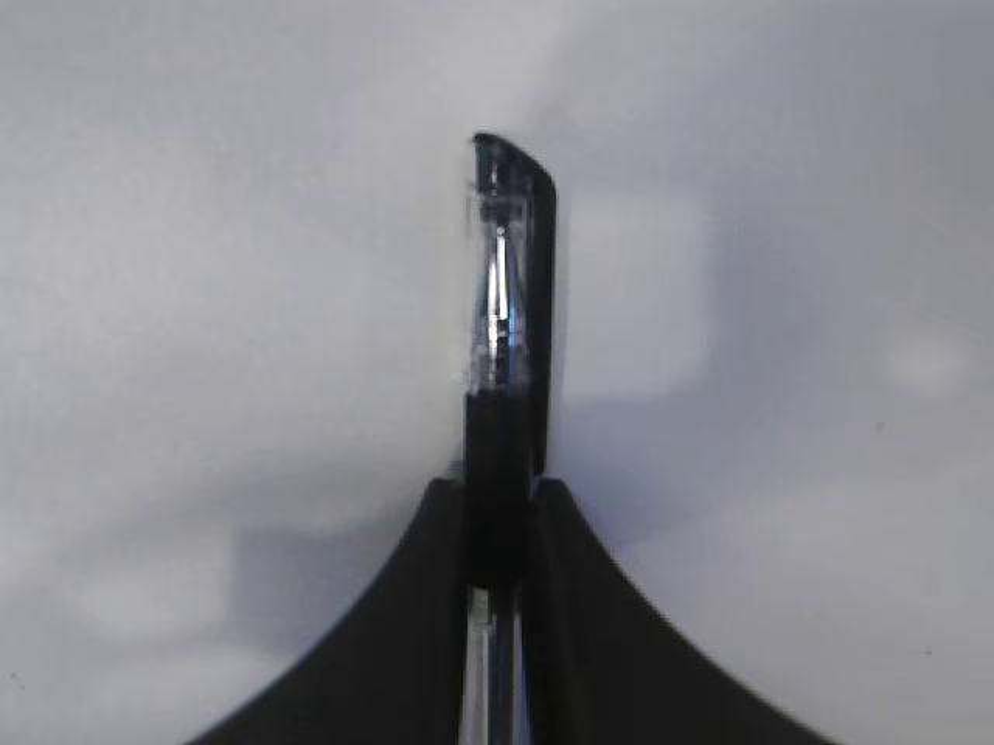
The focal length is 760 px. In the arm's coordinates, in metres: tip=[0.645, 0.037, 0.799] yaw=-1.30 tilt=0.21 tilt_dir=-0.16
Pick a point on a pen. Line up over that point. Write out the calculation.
Pen: at (505, 390)
Where the gripper would land: (492, 503)
Gap right in the picture ≈ 0.001 m
Gap up in the picture ≈ 0.020 m
Picture right, in the arm's axes = (cos(yaw), sin(yaw)) = (cos(-1.30), sin(-1.30)) = (0.267, -0.964)
Picture up, in the arm's axes = (-sin(yaw), cos(yaw)) = (0.964, 0.267)
Move = gap right · picture right + gap up · picture up = 0.001 · (0.267, -0.964) + 0.020 · (0.964, 0.267) = (0.020, 0.004) m
New position = tip + move = (0.645, 0.037) + (0.020, 0.004) = (0.665, 0.041) m
Length of the move = √(0.020² + 0.004²) = 0.02040 m
Lined up before the move (within 0.02 m)? 0.02040 ≥ 0.02, so no
